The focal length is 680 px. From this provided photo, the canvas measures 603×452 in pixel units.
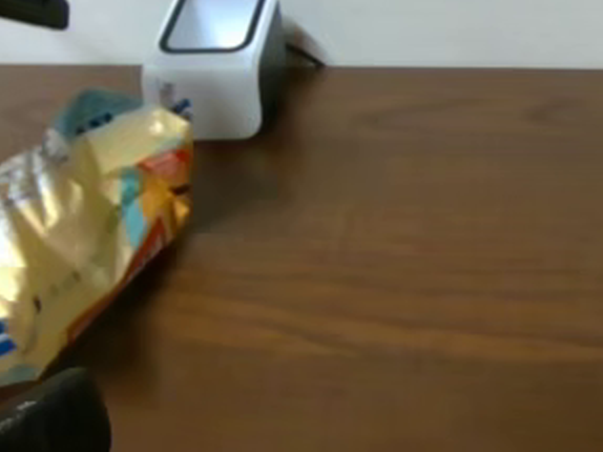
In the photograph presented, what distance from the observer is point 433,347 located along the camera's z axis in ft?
1.065

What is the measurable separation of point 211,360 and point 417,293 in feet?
0.349

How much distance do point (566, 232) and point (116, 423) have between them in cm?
25.1

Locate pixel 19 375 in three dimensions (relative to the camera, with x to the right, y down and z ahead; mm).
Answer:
(-120, 65, 336)

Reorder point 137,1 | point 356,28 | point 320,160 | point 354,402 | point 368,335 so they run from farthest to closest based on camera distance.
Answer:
point 137,1, point 356,28, point 320,160, point 368,335, point 354,402

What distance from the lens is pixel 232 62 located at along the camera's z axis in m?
0.494

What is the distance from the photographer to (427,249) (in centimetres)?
38.7

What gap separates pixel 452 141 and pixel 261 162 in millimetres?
137

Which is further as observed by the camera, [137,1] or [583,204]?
[137,1]

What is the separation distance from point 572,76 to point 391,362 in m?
0.345

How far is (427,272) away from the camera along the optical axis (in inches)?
14.54

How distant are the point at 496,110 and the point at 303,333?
265 mm

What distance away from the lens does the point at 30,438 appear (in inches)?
3.42

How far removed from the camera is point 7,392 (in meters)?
0.352

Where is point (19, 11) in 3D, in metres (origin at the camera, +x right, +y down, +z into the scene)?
(-0.108, -0.084, 0.286)

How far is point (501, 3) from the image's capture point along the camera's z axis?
542 millimetres

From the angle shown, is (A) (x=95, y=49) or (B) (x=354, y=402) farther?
(A) (x=95, y=49)

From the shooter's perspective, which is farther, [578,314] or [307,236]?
[307,236]

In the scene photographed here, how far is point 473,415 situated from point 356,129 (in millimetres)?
276

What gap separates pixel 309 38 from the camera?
61.3 cm

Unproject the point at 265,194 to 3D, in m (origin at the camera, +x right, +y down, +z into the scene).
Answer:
(-0.021, -0.021, 0.459)

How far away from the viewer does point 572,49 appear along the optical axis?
1.793 feet

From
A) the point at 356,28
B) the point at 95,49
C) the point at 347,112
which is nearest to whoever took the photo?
the point at 347,112
